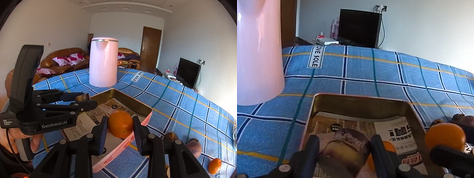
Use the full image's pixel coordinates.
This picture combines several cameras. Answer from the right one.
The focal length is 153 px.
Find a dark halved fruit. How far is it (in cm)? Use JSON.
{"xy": [345, 157], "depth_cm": 9.3}
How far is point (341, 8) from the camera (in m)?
2.150
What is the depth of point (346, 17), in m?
1.830
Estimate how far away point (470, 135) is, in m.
0.107
